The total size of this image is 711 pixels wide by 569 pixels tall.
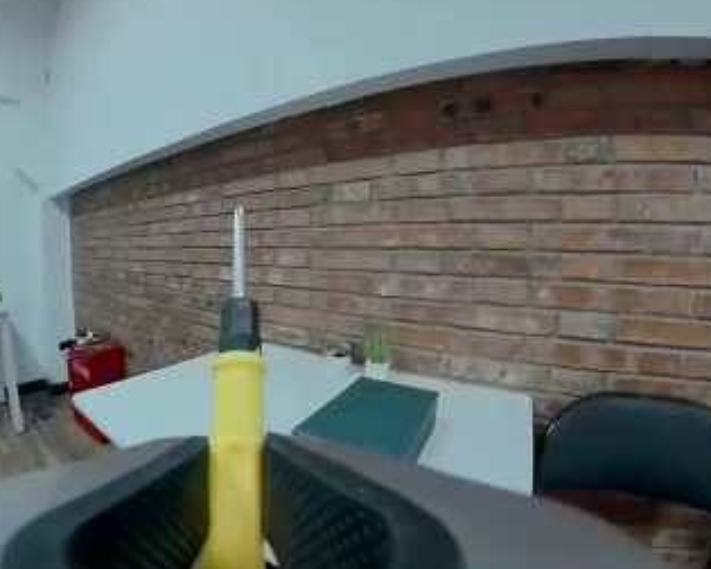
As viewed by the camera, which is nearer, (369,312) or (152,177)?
(369,312)

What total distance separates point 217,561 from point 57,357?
98.92 inches

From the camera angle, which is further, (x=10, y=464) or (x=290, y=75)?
(x=10, y=464)

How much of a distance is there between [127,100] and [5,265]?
1.455 metres

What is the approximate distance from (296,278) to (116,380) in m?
1.210

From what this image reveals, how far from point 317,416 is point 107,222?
1.630m

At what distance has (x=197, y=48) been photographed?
2.856 ft

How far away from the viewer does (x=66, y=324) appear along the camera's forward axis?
1.719m

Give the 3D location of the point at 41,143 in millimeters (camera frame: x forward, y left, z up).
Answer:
(1497, 1991, 961)

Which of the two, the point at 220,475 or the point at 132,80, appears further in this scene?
the point at 132,80

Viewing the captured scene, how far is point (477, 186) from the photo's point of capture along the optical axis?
0.762 meters

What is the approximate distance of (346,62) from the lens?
0.700m

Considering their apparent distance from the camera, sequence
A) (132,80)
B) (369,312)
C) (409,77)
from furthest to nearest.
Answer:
(132,80), (369,312), (409,77)

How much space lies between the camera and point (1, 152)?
49.86 inches

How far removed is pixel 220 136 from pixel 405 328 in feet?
2.615

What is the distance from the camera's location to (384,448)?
42.0 cm

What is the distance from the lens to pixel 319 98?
771mm

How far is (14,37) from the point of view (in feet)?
3.842

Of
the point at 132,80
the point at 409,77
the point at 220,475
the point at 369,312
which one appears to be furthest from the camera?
the point at 132,80

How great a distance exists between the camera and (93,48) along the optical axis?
3.796ft

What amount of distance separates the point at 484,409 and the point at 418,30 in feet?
2.507

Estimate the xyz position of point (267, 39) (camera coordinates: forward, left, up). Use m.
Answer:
(0.769, 0.194, 0.655)

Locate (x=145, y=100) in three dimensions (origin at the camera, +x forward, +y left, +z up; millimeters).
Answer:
(1003, 742, 706)
